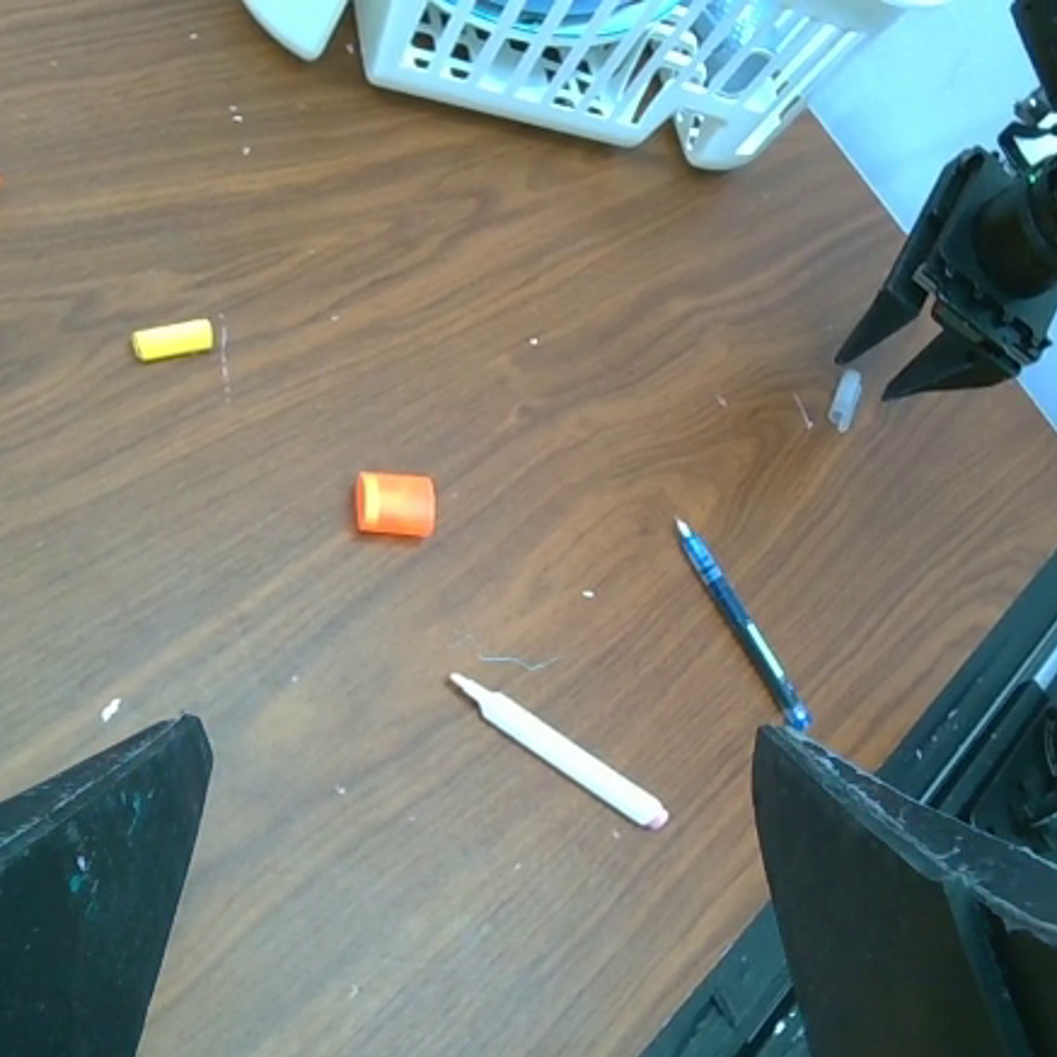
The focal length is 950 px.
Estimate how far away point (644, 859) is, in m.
0.41
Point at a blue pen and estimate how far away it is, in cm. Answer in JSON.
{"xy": [697, 555], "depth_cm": 47.8}
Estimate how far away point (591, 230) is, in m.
0.54
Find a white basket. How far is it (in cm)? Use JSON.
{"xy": [724, 71], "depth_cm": 52.3}
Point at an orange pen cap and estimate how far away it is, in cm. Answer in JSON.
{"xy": [397, 506], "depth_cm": 40.1}
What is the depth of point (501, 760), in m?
0.40
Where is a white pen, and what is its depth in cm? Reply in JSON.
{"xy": [601, 780], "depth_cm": 40.5}
